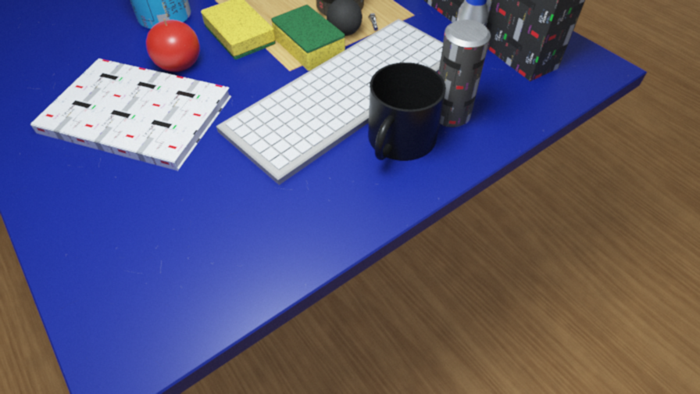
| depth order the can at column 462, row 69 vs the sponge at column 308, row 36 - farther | sponge |
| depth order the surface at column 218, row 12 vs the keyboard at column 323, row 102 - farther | surface at column 218, row 12 |
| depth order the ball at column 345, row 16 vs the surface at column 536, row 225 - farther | surface at column 536, row 225 |
